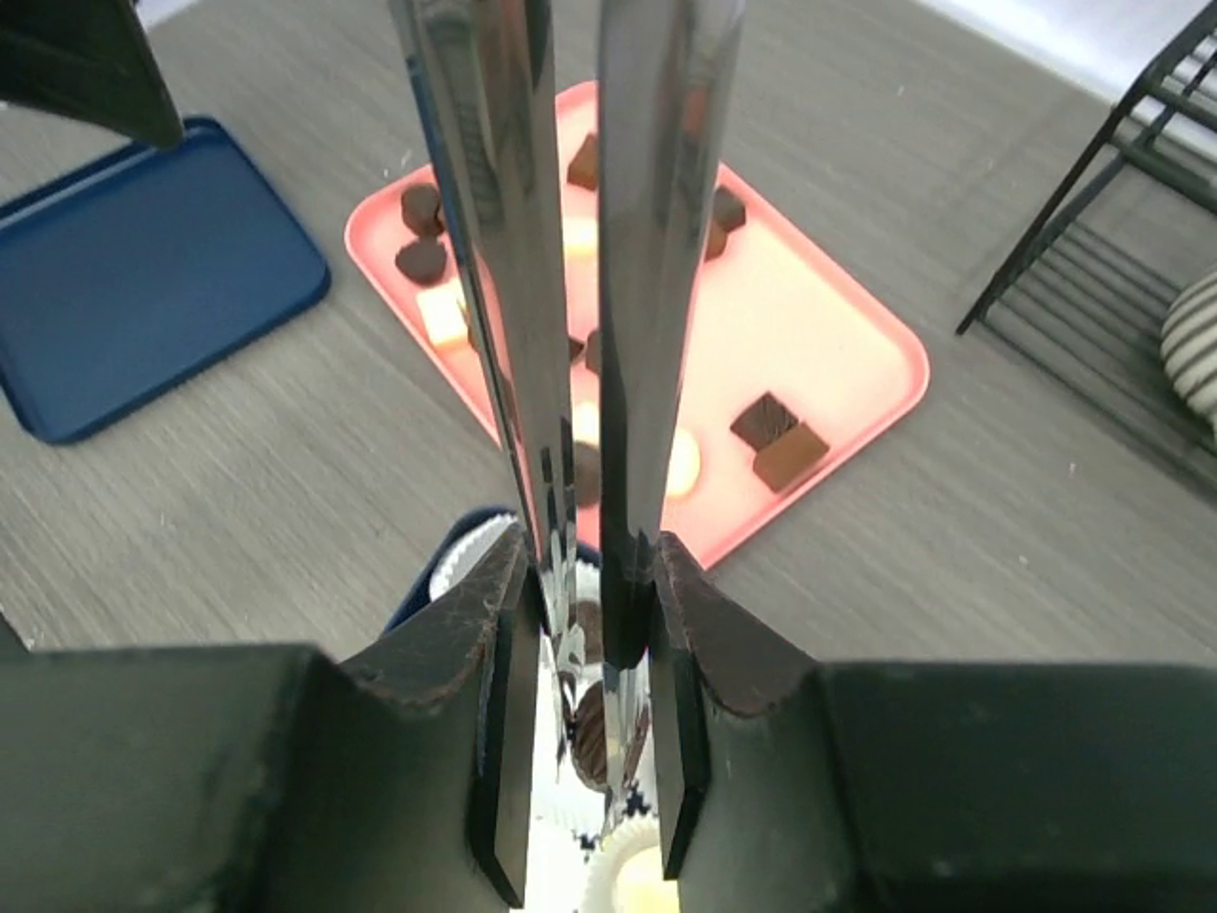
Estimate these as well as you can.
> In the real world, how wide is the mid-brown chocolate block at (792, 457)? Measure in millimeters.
23mm
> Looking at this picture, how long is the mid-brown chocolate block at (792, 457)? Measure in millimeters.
38mm
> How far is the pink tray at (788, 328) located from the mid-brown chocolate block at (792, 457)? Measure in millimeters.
89mm
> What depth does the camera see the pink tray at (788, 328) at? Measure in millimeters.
427mm
